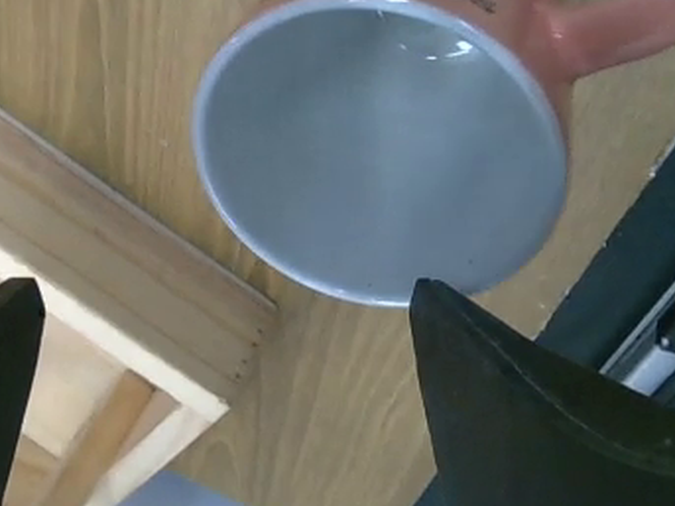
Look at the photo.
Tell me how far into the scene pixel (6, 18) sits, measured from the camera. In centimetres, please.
25.3 centimetres, roughly.
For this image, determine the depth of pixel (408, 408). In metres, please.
Approximately 0.328 metres.
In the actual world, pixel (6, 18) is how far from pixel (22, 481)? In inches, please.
It comes to 11.0 inches.
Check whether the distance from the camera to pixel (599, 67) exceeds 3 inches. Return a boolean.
true
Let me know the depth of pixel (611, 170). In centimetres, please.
About 22.8 centimetres.
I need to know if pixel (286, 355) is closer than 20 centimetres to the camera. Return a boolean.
false
